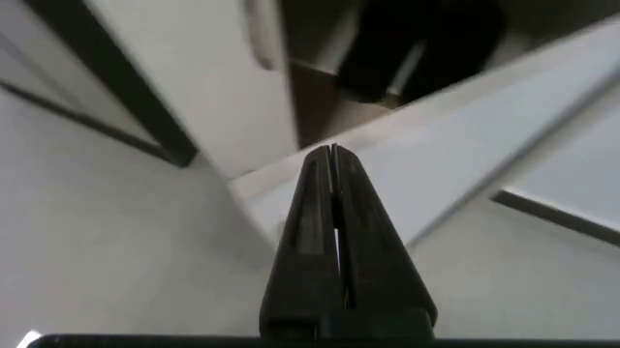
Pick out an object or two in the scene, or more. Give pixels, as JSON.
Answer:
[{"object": "black slippers", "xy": [448, 54]}]

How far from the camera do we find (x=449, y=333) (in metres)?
0.755
